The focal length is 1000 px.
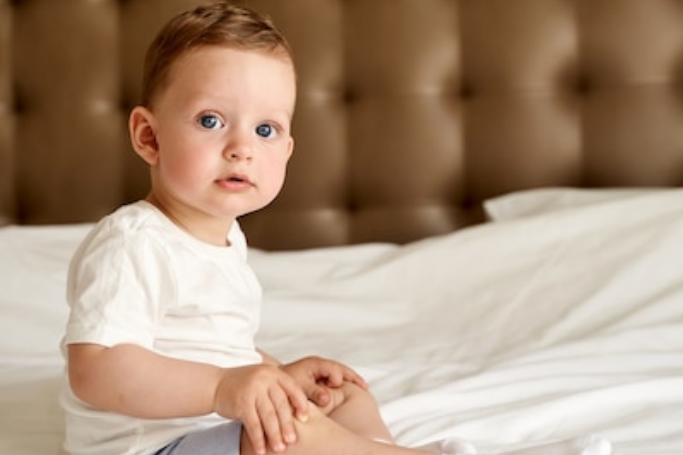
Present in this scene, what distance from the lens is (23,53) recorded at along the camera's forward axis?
2.19 metres

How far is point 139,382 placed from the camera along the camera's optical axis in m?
0.95

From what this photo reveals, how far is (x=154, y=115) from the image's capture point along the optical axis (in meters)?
1.10

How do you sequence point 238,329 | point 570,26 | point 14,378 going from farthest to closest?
point 570,26, point 14,378, point 238,329

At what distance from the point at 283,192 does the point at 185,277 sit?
1113 mm

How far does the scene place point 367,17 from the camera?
2139 millimetres

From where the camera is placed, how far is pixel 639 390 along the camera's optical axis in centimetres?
129

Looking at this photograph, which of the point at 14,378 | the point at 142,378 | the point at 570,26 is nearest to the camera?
the point at 142,378

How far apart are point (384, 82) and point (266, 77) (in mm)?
1088

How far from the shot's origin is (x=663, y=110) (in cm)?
208

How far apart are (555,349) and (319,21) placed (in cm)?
98

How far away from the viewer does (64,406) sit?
3.49 ft

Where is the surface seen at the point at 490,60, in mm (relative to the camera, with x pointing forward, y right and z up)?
(2117, 315, 354)

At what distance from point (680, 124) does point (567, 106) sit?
231 millimetres

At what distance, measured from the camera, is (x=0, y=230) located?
2.05m

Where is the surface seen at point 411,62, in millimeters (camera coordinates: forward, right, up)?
(2125, 149, 352)

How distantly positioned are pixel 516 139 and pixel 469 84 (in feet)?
0.51

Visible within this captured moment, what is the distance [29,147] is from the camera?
2.20 meters

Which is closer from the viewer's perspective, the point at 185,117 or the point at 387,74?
the point at 185,117

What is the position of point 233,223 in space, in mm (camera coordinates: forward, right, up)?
(1185, -128, 5)

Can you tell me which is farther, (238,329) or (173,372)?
(238,329)

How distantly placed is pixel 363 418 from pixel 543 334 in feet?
1.99

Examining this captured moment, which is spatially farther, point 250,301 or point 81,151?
point 81,151
